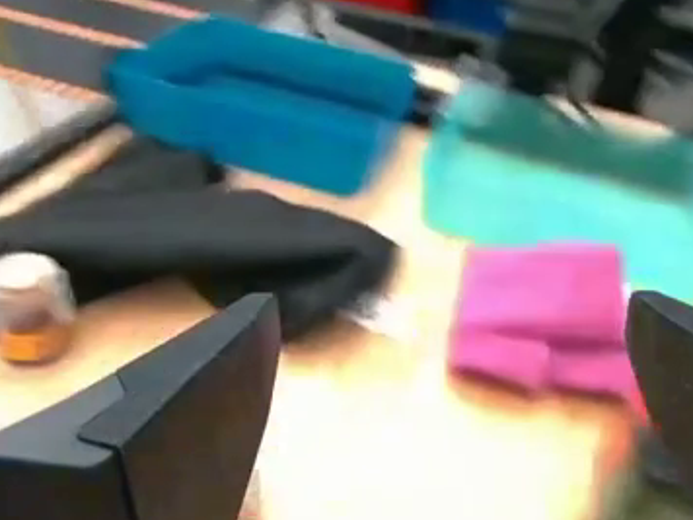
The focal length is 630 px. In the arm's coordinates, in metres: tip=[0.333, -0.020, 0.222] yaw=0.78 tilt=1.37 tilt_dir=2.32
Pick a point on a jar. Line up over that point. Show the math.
Jar: at (22, 300)
Going straight down, the gripper lands: below the image
Offset right in the image ≈ -0.183 m
Offset up in the image ≈ 0.185 m
Image right, in the arm's axes = (cos(yaw), sin(yaw)) = (cos(0.78), sin(0.78)) = (0.711, 0.703)
Image up, in the arm's axes = (-sin(yaw), cos(yaw)) = (-0.703, 0.711)
Move = offset right * image right + offset up * image up = -0.183 * (0.711, 0.703) + 0.185 * (-0.703, 0.711) = (-0.260, 0.003) m
Target = tip + move = (0.333, -0.020) + (-0.260, 0.003) = (0.073, -0.017) m
Distance to move = sqrt((-0.260)^2 + 0.003^2) = 0.260 m
Already lined up (within 0.02 m)? 0.260 >= 0.02, so no
